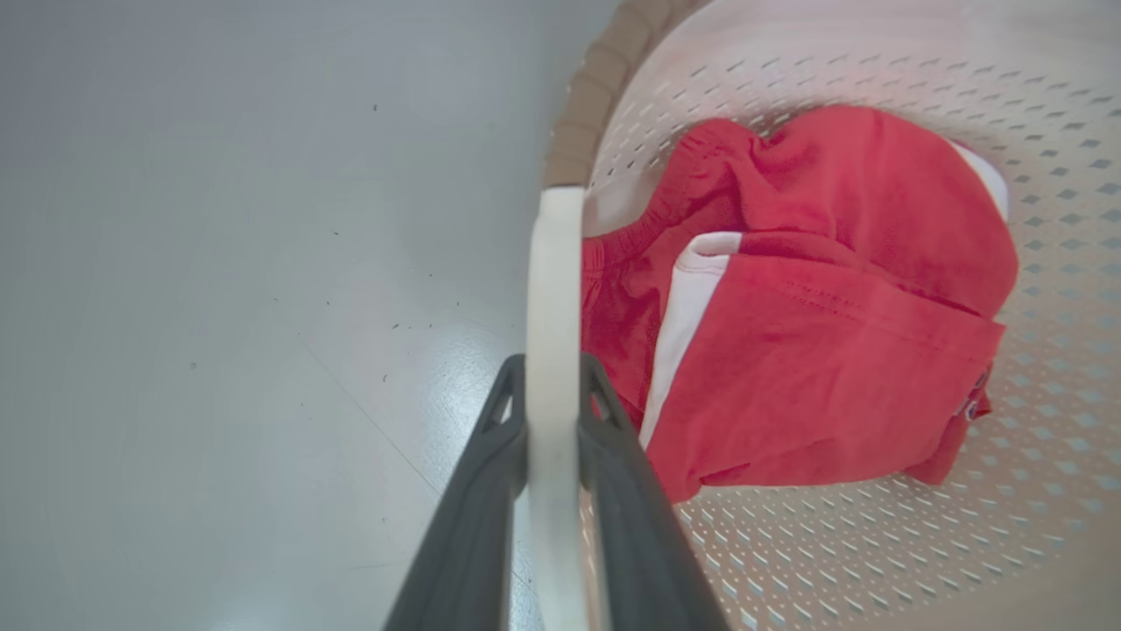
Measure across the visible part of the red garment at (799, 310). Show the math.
Actual size ~ 16.8 cm
Endpoints: (787, 124), (812, 484)
Size in the image = sqrt((812 - 787)**2 + (484 - 124)**2) = 361 px
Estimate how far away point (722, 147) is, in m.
0.186
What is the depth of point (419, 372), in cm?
27.6
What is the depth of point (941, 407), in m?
0.199
